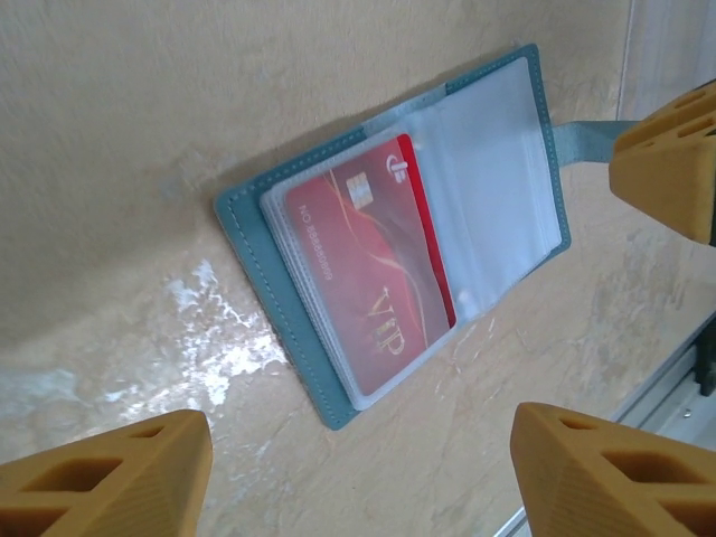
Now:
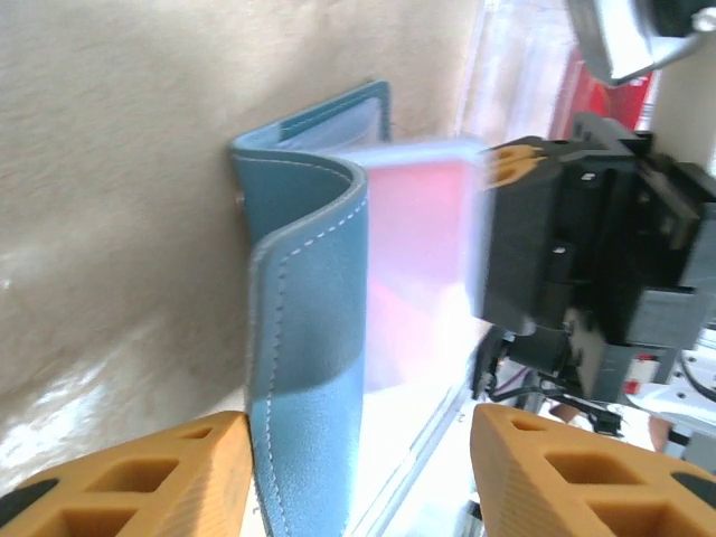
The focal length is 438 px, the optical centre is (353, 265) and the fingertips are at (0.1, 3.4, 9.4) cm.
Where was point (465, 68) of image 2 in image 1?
[627, 22]
